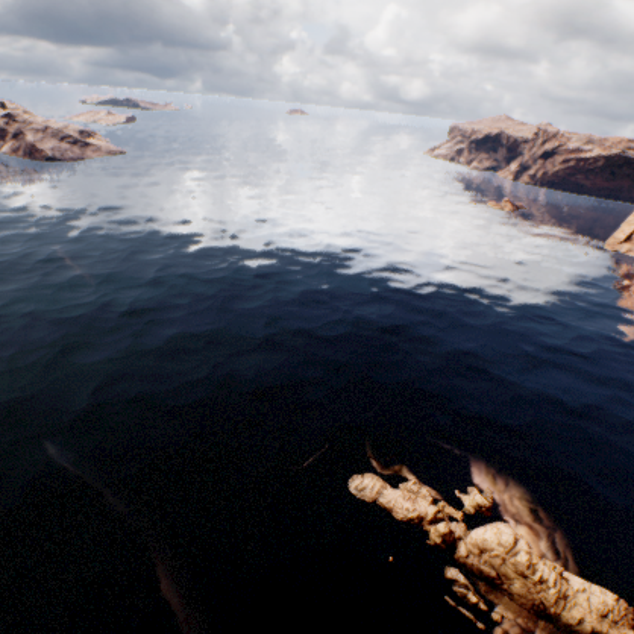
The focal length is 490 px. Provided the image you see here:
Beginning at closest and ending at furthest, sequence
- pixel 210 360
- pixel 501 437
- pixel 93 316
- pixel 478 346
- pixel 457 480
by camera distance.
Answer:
pixel 457 480, pixel 501 437, pixel 210 360, pixel 93 316, pixel 478 346

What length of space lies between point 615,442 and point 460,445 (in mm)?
13531

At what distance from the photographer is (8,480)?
2804 centimetres

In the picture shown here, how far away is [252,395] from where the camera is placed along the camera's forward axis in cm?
4041

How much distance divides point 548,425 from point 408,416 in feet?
39.1

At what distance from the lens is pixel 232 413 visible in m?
37.8

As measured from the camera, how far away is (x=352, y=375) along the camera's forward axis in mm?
45652

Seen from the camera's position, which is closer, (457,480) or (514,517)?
(514,517)

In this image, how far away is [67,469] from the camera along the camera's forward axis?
97.2ft

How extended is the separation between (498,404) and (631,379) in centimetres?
1724

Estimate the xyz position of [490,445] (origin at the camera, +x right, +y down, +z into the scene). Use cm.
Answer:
(1348, 1015, 3872)

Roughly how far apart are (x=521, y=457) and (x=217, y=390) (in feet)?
80.4

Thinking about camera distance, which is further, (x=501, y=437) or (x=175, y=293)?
(x=175, y=293)

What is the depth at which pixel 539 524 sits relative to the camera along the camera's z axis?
31.7 m

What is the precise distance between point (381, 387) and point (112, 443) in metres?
23.6

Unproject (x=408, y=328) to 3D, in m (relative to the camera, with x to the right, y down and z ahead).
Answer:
(10.20, 1.49, 56.67)

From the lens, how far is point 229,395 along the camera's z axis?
131 ft

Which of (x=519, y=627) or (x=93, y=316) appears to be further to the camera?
(x=93, y=316)

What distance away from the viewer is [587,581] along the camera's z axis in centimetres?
2810

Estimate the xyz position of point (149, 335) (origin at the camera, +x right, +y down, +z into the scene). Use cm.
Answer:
(-1687, 191, 4737)

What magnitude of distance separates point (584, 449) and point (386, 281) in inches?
1401

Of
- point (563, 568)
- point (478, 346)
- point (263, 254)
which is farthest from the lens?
point (263, 254)

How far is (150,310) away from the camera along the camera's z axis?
5262 centimetres
